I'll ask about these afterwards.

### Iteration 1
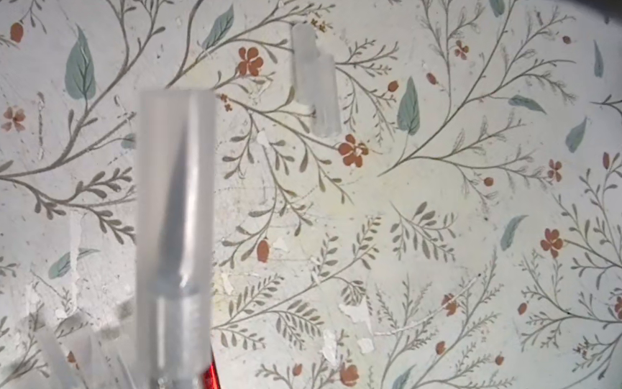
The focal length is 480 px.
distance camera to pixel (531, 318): 14.0 inches

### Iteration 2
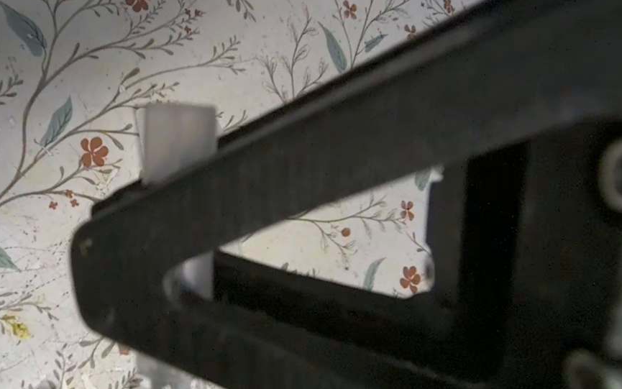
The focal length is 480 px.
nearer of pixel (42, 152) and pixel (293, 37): Pixel (42, 152)
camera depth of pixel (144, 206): 2.4 inches
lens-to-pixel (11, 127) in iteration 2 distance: 8.2 inches
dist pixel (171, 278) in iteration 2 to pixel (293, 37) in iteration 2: 11.8 inches
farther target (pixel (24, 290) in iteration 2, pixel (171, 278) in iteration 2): Pixel (24, 290) in iteration 2
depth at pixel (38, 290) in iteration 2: 7.9 inches
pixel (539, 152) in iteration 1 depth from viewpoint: 15.1 inches
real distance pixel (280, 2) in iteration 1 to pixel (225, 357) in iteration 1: 7.1 inches
